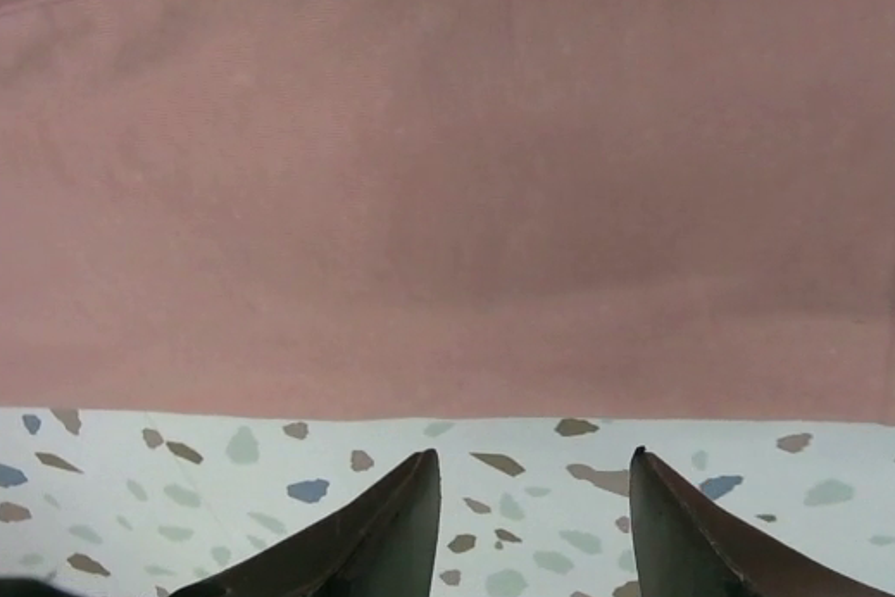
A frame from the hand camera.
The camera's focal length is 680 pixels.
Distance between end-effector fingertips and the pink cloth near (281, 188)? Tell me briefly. About 4.0 in straight-line.
